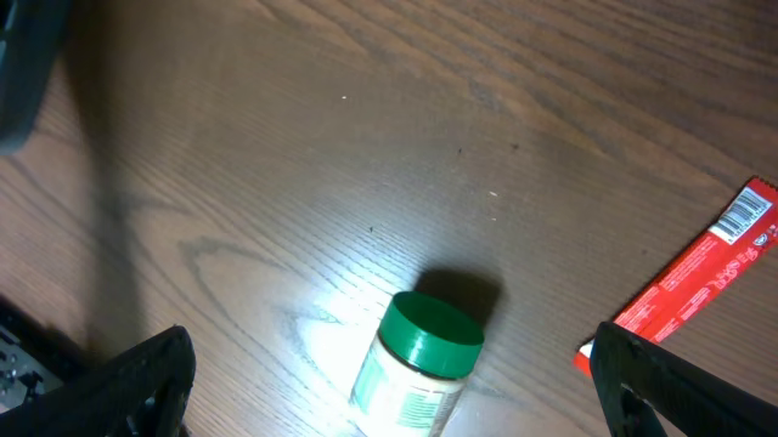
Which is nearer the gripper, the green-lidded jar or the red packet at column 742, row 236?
The green-lidded jar.
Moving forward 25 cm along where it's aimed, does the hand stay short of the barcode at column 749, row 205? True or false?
False.
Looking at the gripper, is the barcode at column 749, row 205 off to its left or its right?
Right.
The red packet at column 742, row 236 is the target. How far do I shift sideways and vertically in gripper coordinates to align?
Right: 20.9 cm, down: 3.5 cm.
